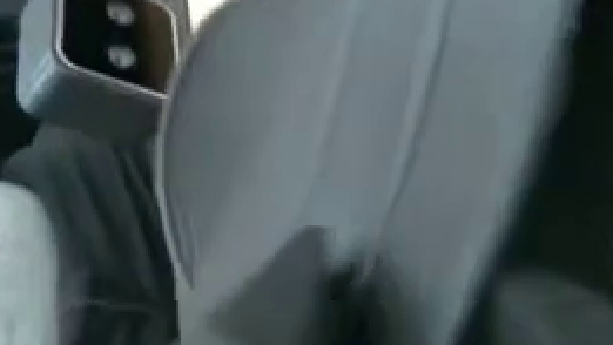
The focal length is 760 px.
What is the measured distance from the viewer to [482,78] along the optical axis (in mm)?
103

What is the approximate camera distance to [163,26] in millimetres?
258

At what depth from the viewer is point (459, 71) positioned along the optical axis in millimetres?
108

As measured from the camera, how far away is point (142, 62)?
0.799ft

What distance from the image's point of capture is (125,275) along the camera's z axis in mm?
584

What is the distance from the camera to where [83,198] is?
2.012ft

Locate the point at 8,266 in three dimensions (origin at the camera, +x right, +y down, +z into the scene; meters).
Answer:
(-0.216, 0.067, 0.562)

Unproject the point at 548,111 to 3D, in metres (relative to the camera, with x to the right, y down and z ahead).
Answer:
(0.030, -0.008, 0.094)

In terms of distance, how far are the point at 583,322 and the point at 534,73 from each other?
0.03 meters

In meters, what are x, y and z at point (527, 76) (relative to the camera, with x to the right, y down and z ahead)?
(0.028, -0.012, 0.096)

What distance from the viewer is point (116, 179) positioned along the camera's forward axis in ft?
2.03

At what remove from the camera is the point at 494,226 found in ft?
0.30

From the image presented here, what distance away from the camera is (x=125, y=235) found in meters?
0.60
